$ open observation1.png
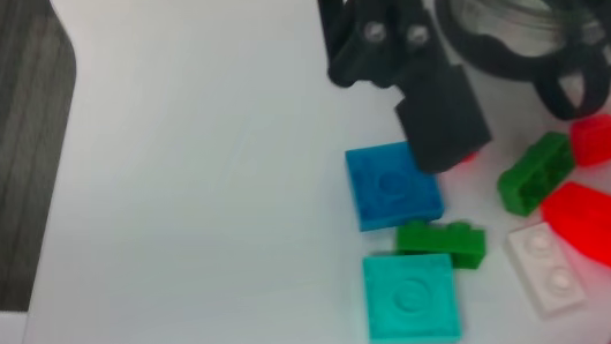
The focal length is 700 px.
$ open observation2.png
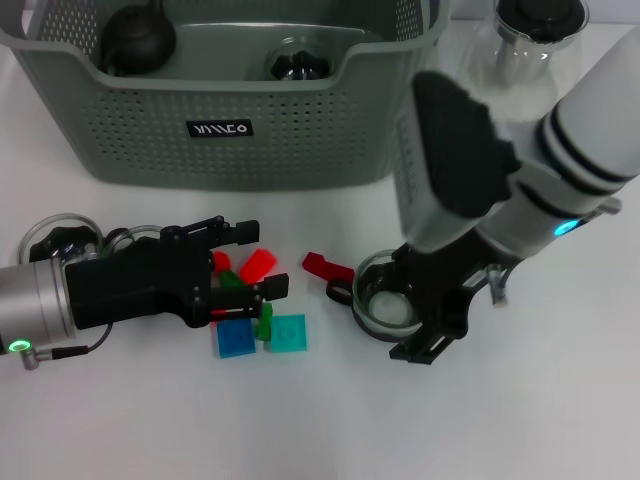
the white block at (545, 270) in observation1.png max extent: 0.033 meters
